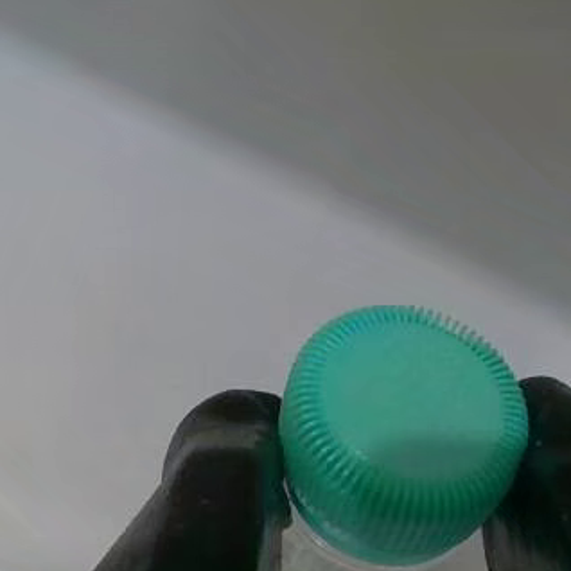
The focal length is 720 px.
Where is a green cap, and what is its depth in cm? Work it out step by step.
Position in the image: (403, 431)
Edges: (349, 556), (444, 318)
Span in pixels = √((444 - 349)² + (556 - 318)²) = 256 px
Physical span ≈ 3.2 cm
Depth = focal length × physical span / span in pixels = 720 × 3.2 / 256 = 9.0 cm
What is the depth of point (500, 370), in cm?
8.9
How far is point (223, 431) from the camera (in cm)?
8.2
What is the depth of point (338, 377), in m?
0.086
